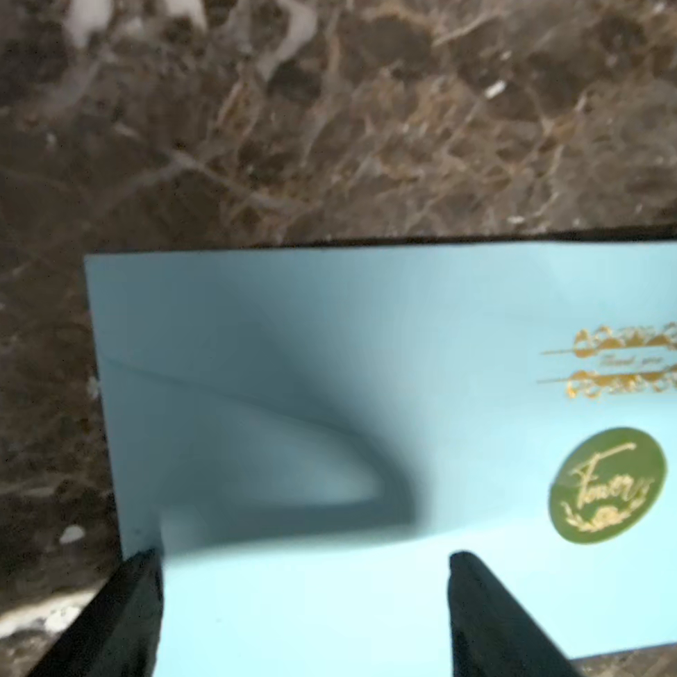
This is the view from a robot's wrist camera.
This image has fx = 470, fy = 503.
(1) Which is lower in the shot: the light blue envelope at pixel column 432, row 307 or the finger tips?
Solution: The finger tips are lower in the shot.
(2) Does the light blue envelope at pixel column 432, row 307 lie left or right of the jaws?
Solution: From what I can see, right.
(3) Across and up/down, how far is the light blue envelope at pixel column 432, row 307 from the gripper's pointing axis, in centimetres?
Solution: You'd move 2.7 centimetres to the right and 4.8 centimetres up.
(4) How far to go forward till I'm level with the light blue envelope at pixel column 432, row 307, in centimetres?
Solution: 1.8 centimetres more.
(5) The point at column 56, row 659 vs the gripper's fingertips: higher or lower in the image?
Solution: In the image, the point at column 56, row 659 appears lower than the gripper's fingertips.
